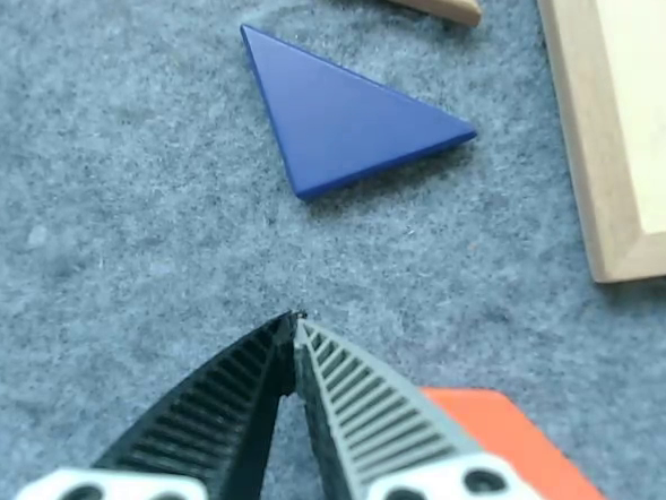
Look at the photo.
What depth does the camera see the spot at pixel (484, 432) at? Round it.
12 cm
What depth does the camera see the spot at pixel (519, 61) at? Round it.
13 cm
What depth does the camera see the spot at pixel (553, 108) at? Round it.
13 cm
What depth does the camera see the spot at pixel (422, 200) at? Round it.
13 cm
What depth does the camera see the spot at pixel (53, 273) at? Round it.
14 cm
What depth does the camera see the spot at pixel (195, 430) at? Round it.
9 cm
